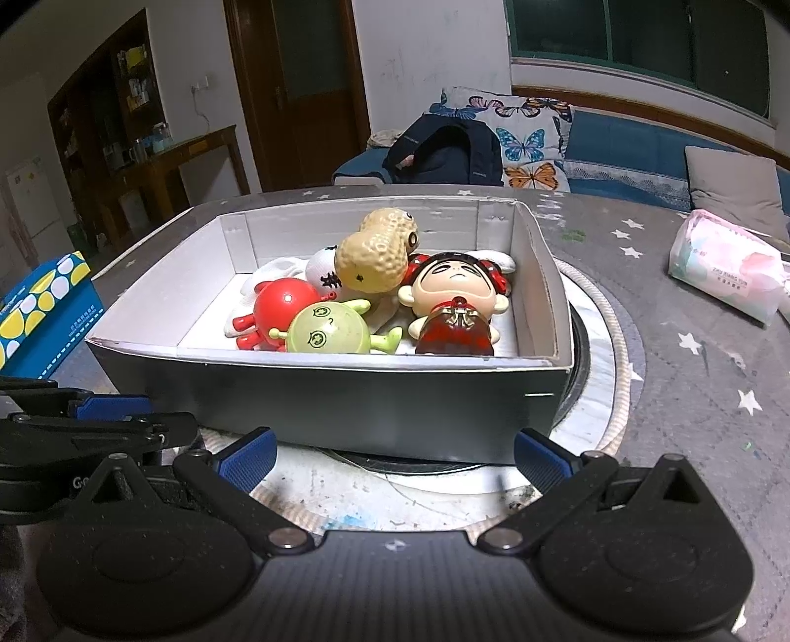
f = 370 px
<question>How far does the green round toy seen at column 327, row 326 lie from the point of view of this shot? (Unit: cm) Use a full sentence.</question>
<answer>The green round toy seen at column 327, row 326 lies at roughly 19.0 centimeters from the camera.</answer>
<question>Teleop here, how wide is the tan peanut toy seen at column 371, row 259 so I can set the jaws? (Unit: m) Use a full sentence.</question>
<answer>To grasp the tan peanut toy seen at column 371, row 259, the gripper must open about 0.039 meters.</answer>
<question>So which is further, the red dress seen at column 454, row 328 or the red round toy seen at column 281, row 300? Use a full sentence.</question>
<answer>Of the two, the red dress seen at column 454, row 328 and the red round toy seen at column 281, row 300, the farther is the red round toy.</answer>
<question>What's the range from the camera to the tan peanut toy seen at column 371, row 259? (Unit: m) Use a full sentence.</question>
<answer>The tan peanut toy seen at column 371, row 259 sits 0.207 meters from the camera.</answer>
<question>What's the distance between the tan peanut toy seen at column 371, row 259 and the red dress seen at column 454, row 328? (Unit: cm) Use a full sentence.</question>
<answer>The real-world distance between the tan peanut toy seen at column 371, row 259 and the red dress seen at column 454, row 328 is approximately 6.3 centimeters.</answer>
